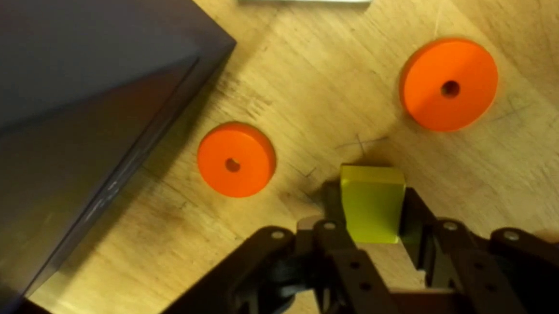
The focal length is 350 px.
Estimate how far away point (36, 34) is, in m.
0.065
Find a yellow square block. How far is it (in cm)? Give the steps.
Pixel: (373, 206)
Edge pixels: (373, 166), (373, 243)
Apparent size = 243 - 166 = 77 px
Physical size ≈ 3.6 cm
Depth = focal length × physical size / apparent size = 350 × 3.6 / 77 = 16.4 cm
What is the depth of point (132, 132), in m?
0.113
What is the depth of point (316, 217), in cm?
16.1
